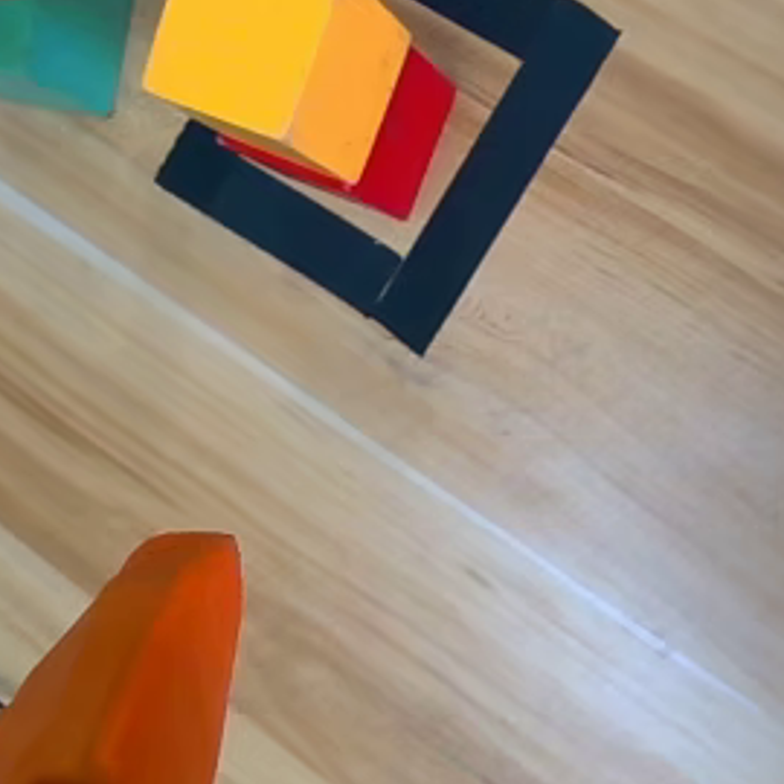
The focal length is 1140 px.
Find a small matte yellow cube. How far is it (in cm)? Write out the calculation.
Location: (277, 45)
Endpoints: (166, 3), (391, 91)
Apparent size = √((391 − 166)² + (91 − 3)²) = 242 px
Actual size ≈ 5.2 cm
Distance = focal length × actual size ÷ apparent size = 1140 × 5.2 ÷ 242 = 24.5 cm
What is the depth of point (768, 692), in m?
0.30
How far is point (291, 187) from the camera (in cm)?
32.9
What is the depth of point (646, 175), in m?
0.30
